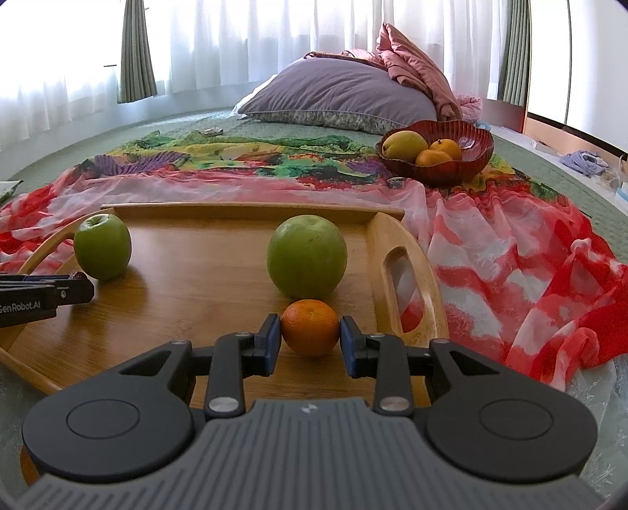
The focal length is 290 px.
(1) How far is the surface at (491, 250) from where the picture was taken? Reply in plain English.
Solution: The camera is separated from the surface at (491, 250) by 26.0 cm.
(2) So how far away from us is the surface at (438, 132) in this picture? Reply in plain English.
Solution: The estimated depth of the surface at (438, 132) from the camera is 52.5 cm.
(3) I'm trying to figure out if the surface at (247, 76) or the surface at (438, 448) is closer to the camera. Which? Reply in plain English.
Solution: Of the surface at (247, 76) and the surface at (438, 448), the camera is closer to the surface at (438, 448).
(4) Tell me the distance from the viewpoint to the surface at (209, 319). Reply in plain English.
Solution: From where the picture was taken, the surface at (209, 319) is about 18.9 cm away.
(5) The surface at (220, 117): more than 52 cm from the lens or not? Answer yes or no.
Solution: yes
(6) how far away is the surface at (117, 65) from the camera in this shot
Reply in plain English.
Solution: The distance from the camera to the surface at (117, 65) is 114.8 cm.
